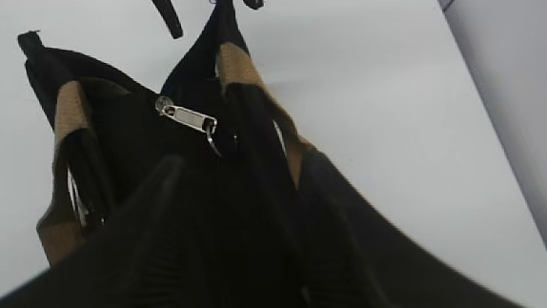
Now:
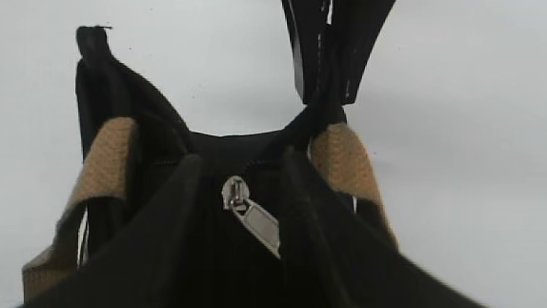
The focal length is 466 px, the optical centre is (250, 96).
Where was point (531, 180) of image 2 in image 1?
[396, 59]
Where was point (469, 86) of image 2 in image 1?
[336, 3]
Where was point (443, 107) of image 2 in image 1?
[321, 25]
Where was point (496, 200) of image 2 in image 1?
[374, 81]
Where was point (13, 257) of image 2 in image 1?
[21, 237]
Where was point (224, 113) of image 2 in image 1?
[154, 81]
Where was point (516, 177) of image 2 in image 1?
[385, 61]
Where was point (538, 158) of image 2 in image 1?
[399, 42]
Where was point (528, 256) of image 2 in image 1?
[406, 114]
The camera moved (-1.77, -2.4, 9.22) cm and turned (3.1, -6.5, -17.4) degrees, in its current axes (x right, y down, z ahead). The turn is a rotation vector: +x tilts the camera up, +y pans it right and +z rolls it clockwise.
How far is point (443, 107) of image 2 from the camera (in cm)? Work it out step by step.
In image 1: (321, 25)
Lens distortion: small
Without the rotation = (321, 25) rotated by (-3.1, 6.5, 17.4) degrees = (390, 82)
Parallax in x = 390 - 443 = -53 px
Pixels from centre = 390 - 250 = 140 px
Depth = (focal length * move right - pixels from centre * move ahead) / parallax = (466 * (-1.77) - 140 * 9.22) / (-53) = (-824.82 - 1290.8) / (-53) = -2115.62 / (-53) = 39.9 cm
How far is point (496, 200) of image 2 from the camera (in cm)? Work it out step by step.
In image 1: (374, 81)
Lens distortion: small
Without the rotation = (374, 81) rotated by (-3.1, 6.5, 17.4) degrees = (427, 153)
Parallax in x = 427 - 496 = -69 px
Pixels from centre = 427 - 250 = 177 px
Depth = (focal length * move right - pixels from centre * move ahead) / parallax = (466 * (-1.77) - 177 * 9.22) / (-69) = (-824.82 - 1631.94) / (-69) = -2456.76 / (-69) = 35.6 cm
